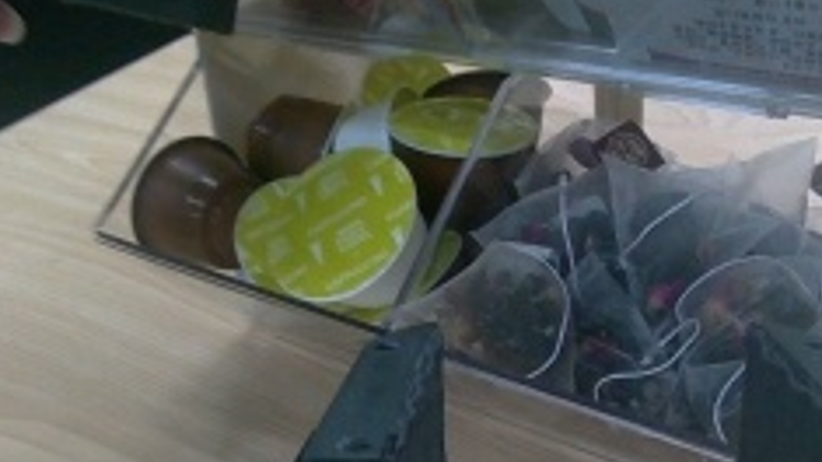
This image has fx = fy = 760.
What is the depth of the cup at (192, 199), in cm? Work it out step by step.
Real size ≈ 4.8 cm
Endpoints: (177, 258), (209, 136)
Size in the image = sqrt((209 - 177)^2 + (258 - 136)^2) = 126 px
Depth = focal length * real size / size in the image = 760 * 4.8 / 126 = 29.0 cm
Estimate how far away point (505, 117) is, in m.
0.262
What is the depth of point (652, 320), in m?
0.237
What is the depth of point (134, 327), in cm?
35.0
